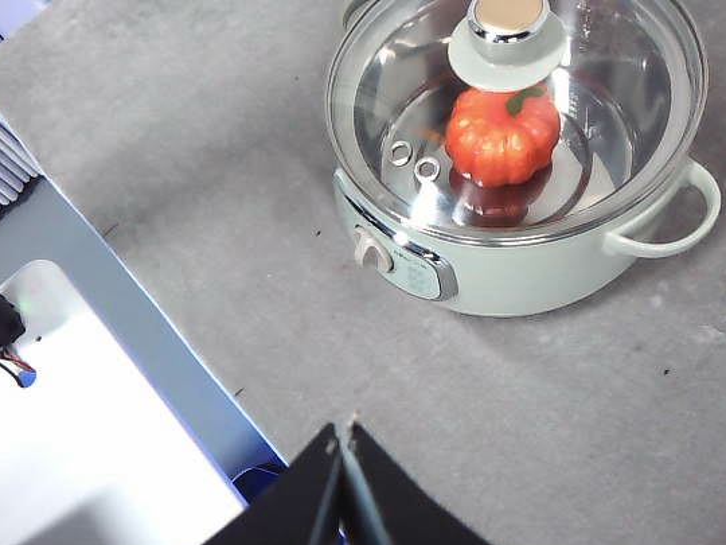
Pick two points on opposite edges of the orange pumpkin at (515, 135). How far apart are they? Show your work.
True size ≈ 7.8 cm
Opposite edges: (446, 140), (559, 132)
Size in pixels = sqrt((559 - 446)^2 + (140 - 132)^2) = 113 px
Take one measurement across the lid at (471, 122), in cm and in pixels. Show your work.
True size ≈ 23.2 cm
Opposite edges: (328, 122), (698, 122)
Size in pixels = 698 - 328 = 370 px
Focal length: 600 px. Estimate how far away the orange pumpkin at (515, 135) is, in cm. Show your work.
Distance from the camera = focal length * true size / size in pixels = 600 * 7.8 / 113 = 41.4 cm
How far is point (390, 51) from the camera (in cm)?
46.5
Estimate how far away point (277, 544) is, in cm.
8.1
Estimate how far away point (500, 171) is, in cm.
43.3
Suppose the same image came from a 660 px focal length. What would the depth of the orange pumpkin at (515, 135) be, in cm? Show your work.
Distance from the camera = focal length * true size / size in pixels = 660 * 7.8 / 113 = 45.6 cm
